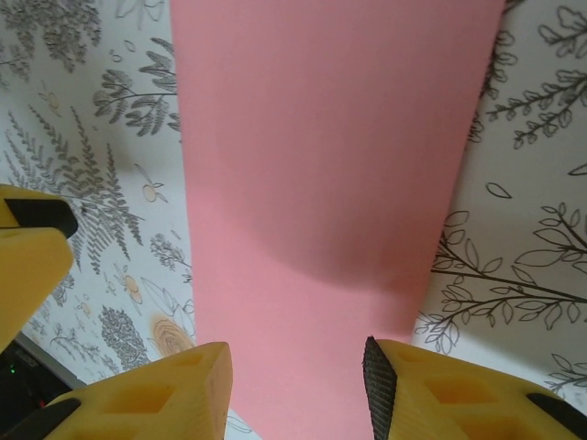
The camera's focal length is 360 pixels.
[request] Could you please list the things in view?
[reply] A flat pink sheet-like item, a white surface with a botanical print, and yellow and black gripper parts are in view.
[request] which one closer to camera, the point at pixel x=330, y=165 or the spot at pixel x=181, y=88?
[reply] The point at pixel x=330, y=165.
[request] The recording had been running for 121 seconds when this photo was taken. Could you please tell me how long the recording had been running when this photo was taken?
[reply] 121 seconds.
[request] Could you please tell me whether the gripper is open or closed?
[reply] It is open.
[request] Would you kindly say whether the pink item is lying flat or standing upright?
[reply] Lying flat.
